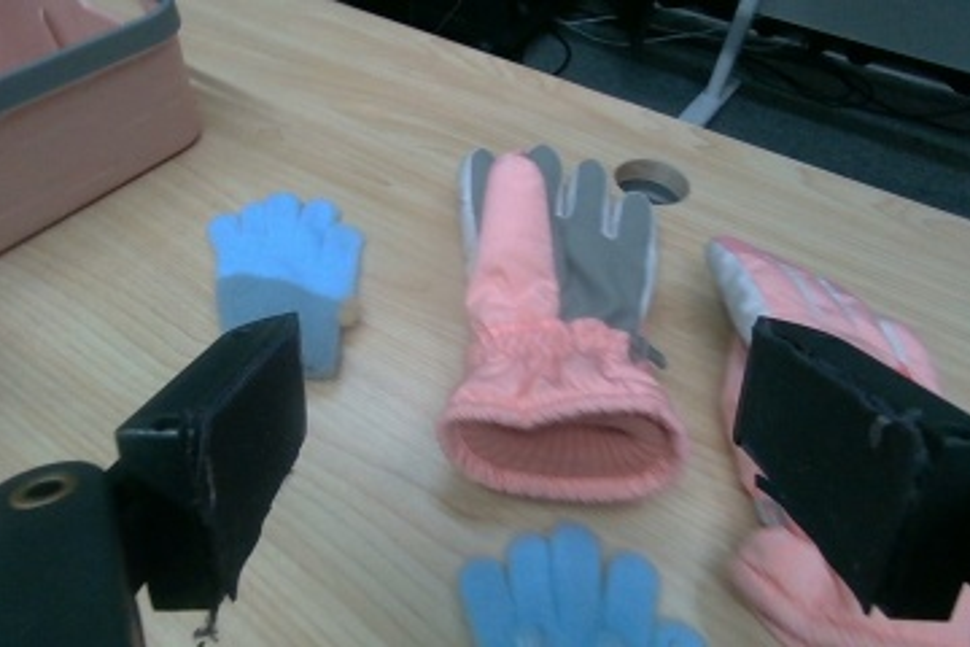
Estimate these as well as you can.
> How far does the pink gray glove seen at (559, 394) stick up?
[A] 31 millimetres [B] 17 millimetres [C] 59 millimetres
C
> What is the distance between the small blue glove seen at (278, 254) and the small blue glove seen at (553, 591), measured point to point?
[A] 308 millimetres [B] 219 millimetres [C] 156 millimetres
B
